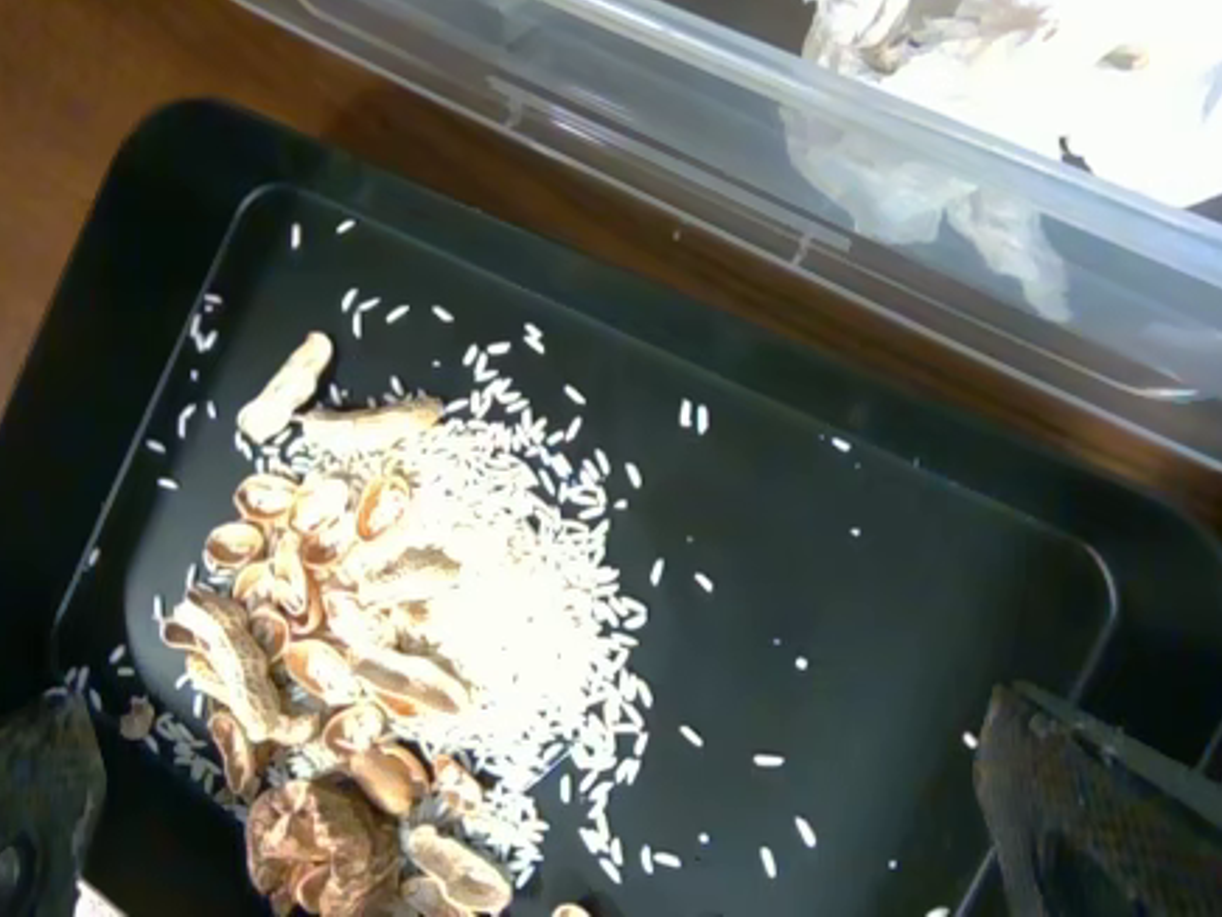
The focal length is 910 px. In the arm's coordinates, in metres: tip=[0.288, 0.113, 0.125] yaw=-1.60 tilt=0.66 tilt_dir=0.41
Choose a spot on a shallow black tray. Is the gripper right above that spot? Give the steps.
Shallow black tray: pixel (912, 607)
Spot straight below the gripper: (713, 625)
Error right in the image: about 0.045 m
Error up in the image: about 0.006 m
Image right, in the arm's axes = (cos(yaw), sin(yaw)) = (cos(-1.60), sin(-1.60)) = (-0.029, -1.000)
Image up, in the arm's axes = (-sin(yaw), cos(yaw)) = (1.000, -0.029)
Move = error right * image right + error up * image up = 0.045 * (-0.029, -1.000) + 0.006 * (1.000, -0.029) = (0.005, -0.045) m
Target = tip + move = (0.288, 0.113) + (0.005, -0.045) = (0.293, 0.068) m
Distance to move = sqrt(0.005^2 + (-0.045)^2) = 0.045 m
Lined up (within 0.02 m)? 0.045 >= 0.02, so no
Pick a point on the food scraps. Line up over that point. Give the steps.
Food scraps: pixel (348, 666)
Spot straight below the gripper: (713, 625)
Error right in the image: about -0.095 m
Error up in the image: about -0.014 m
Image right, in the arm's axes = (cos(yaw), sin(yaw)) = (cos(-1.60), sin(-1.60)) = (-0.029, -1.000)
Image up, in the arm's axes = (-sin(yaw), cos(yaw)) = (1.000, -0.029)
Move = error right * image right + error up * image up = -0.095 * (-0.029, -1.000) + (-0.014) * (1.000, -0.029) = (-0.011, 0.095) m
Target = tip + move = (0.288, 0.113) + (-0.011, 0.095) = (0.277, 0.208) m
Distance to move = sqrt((-0.011)^2 + 0.095^2) = 0.096 m
Already lined up (within 0.02 m)? 0.096 >= 0.02, so no
